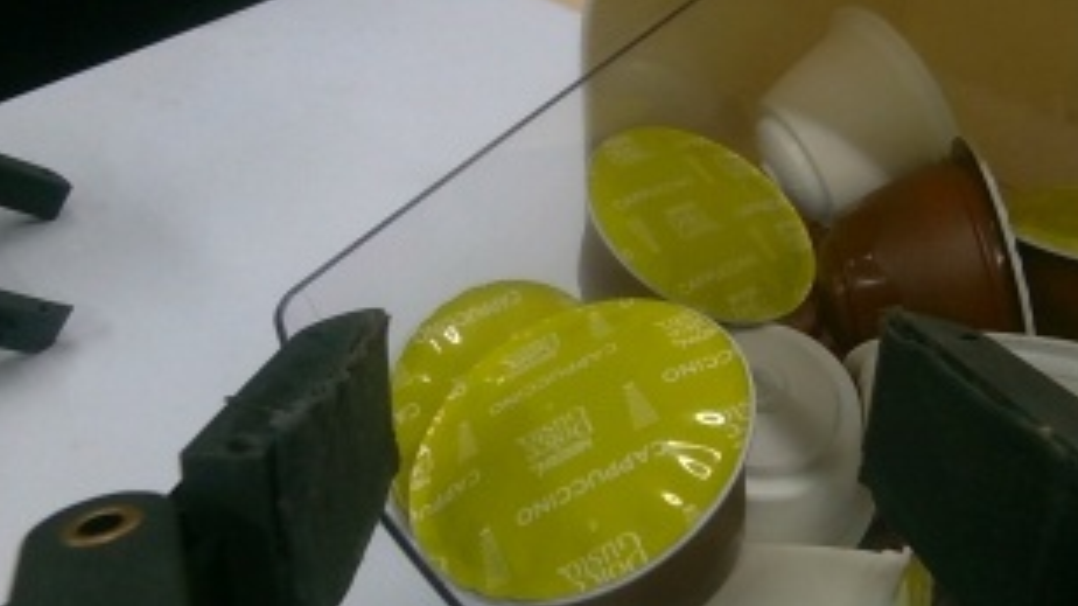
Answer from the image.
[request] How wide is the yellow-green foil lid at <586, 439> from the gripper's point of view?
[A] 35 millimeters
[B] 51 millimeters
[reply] [B]
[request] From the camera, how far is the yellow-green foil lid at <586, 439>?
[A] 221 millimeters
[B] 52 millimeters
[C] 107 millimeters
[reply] [C]
